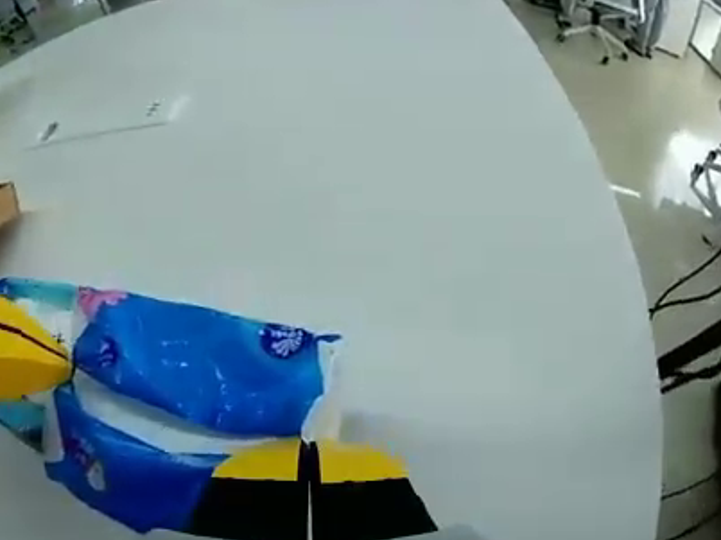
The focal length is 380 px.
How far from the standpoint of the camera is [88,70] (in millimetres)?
495

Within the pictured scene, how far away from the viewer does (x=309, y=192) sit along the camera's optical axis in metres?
0.285

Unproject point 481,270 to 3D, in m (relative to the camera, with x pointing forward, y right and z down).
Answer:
(0.245, 0.081, 0.000)

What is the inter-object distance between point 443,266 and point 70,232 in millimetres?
332

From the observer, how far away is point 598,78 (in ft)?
5.749

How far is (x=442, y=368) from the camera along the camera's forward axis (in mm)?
212

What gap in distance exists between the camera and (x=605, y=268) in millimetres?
241

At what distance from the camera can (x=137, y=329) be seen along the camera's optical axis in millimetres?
132

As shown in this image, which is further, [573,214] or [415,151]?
[415,151]

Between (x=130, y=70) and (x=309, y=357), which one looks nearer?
(x=309, y=357)

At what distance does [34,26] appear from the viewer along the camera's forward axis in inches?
113.05

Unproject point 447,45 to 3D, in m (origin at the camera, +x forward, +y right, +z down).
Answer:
(0.413, 0.120, -0.283)

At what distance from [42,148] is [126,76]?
6.78 inches

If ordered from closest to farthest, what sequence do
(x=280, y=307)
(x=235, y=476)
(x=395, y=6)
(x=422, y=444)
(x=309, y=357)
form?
(x=235, y=476) → (x=309, y=357) → (x=422, y=444) → (x=280, y=307) → (x=395, y=6)

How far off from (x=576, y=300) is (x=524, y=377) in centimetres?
7.0

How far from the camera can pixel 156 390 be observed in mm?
120

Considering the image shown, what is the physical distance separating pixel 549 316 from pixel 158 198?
32.2 cm

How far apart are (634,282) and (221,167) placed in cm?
35.3

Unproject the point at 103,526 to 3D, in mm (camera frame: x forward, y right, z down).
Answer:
(155, -156, 165)

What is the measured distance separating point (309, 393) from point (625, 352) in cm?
21.8

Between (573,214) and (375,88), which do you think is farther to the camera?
(375,88)

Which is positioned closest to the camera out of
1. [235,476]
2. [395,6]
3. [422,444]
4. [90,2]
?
[235,476]

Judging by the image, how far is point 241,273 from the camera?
250mm
